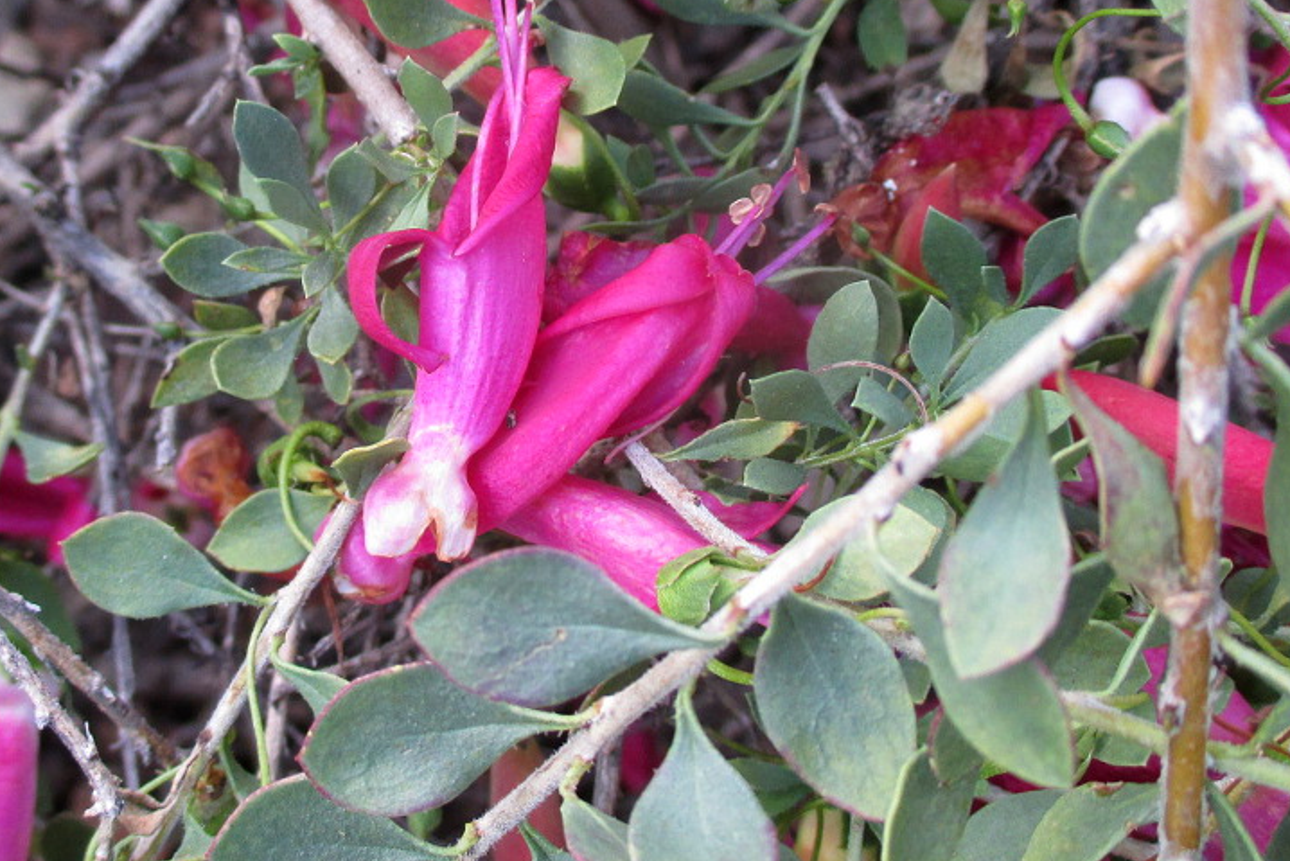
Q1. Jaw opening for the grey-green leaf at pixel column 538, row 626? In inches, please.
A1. roughly 0.3 inches

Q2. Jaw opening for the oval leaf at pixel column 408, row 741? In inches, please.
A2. roughly 0.4 inches

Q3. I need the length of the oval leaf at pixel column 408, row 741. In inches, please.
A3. roughly 0.6 inches

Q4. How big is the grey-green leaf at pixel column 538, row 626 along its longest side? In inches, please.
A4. roughly 0.7 inches

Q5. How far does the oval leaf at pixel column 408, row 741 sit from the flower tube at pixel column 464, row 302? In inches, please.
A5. roughly 1.2 inches

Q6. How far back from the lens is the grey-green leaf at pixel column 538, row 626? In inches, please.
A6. roughly 4.0 inches

